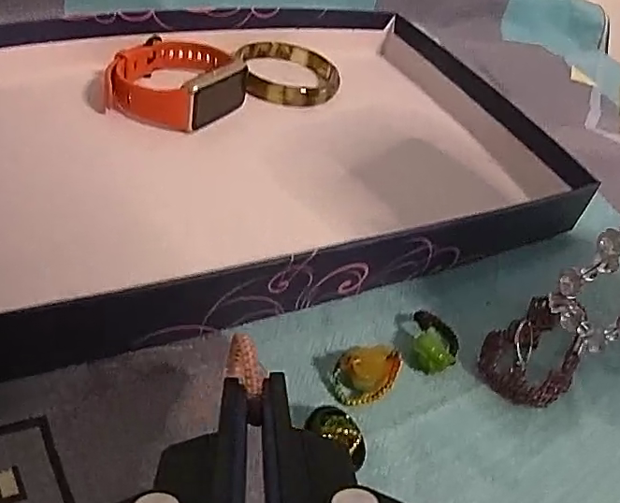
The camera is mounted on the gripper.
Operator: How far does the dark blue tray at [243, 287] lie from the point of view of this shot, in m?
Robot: Approx. 0.172 metres.
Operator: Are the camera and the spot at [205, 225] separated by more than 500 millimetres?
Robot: Nope.
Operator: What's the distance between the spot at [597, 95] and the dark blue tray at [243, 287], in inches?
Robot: Approx. 16.5 inches.
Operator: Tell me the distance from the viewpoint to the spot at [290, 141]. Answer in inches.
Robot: Approx. 10.7 inches.
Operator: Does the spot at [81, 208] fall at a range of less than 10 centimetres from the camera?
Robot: Nope.
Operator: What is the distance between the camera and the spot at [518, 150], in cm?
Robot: Approx. 30.2 centimetres.
